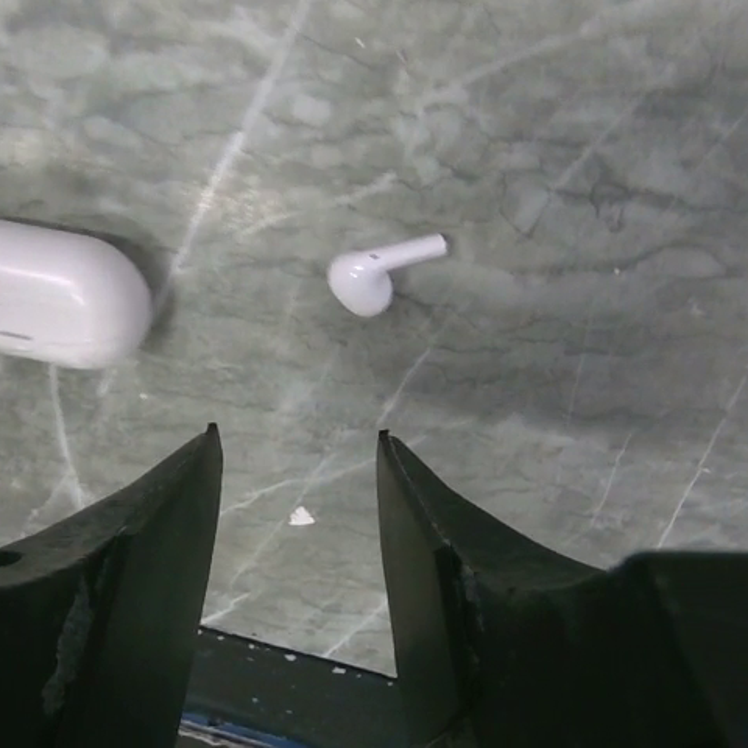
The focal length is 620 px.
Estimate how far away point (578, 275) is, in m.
0.161
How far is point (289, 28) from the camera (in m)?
0.145
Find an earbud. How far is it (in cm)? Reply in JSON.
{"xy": [360, 281], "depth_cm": 15.9}
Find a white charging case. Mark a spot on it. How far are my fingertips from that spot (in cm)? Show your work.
Where the fingertips would meet: at (296, 446), depth ≈ 14.9 cm
White charging case: at (31, 292), depth ≈ 16.4 cm
Ahead = object depth − fingertip depth = 16.4 − 14.9 = 1.5 cm
Right of the fingertips ≈ -7.2 cm
Down from the fingertips ≈ -4.0 cm
Distance = √(ahead² + right² + down²) = √(1.5² + (-7.2)² + (-4.0)²) = 8.4 cm
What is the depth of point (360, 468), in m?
0.203
